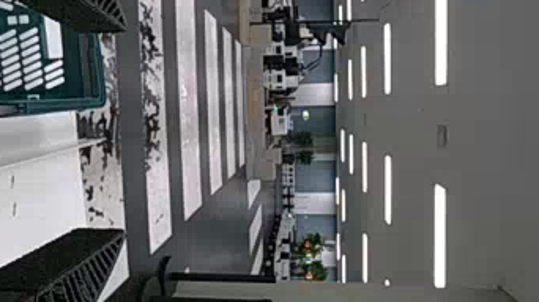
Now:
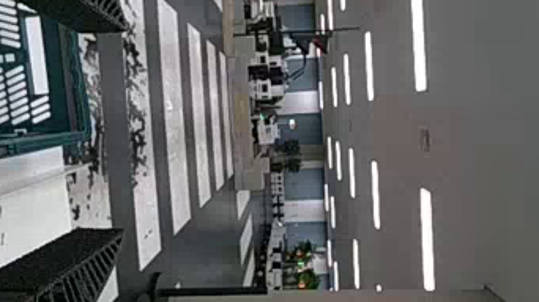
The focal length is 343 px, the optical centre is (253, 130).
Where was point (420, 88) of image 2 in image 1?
[439, 82]
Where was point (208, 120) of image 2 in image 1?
[222, 107]
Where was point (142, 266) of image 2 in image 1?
[153, 250]
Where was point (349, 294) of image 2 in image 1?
[356, 288]
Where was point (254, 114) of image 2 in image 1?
[268, 104]
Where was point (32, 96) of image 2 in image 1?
[46, 60]
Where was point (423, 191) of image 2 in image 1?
[437, 187]
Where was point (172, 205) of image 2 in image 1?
[184, 192]
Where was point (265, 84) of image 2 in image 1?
[280, 74]
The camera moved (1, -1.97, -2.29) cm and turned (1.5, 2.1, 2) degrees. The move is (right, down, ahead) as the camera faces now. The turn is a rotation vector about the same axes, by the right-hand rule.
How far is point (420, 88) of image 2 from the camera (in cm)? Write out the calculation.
Match in image 1: (439, 82)
Lens distortion: small
With the camera's turn undone = (439, 82) rotated by (-1.5, -2.1, -2) degrees = (421, 86)
Parallax in y = 86 - 88 = -2 px, too small to triangulate
Depth ≈ 396.5 cm
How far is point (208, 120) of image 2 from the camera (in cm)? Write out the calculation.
Match in image 1: (222, 107)
Lens distortion: small
With the camera's turn undone = (222, 107) rotated by (-1.5, -2.1, -2) degrees = (209, 117)
Parallax in y = 117 - 120 = -3 px, too small to triangulate
Depth ≈ 479.0 cm
